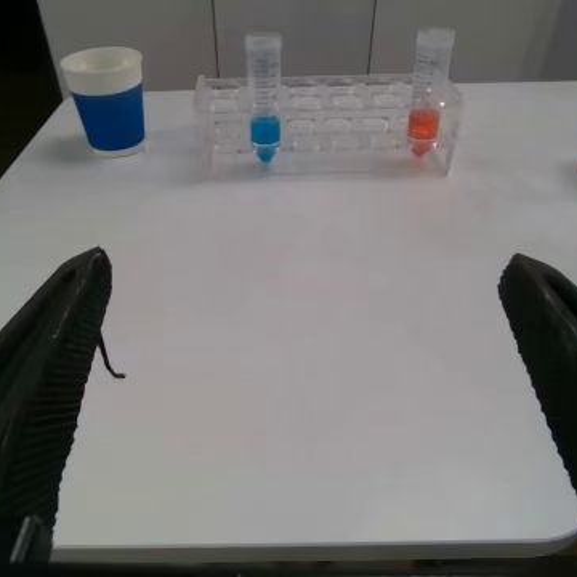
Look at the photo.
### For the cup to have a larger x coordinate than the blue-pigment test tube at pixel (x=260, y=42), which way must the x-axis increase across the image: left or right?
left

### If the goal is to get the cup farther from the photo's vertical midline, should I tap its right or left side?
right

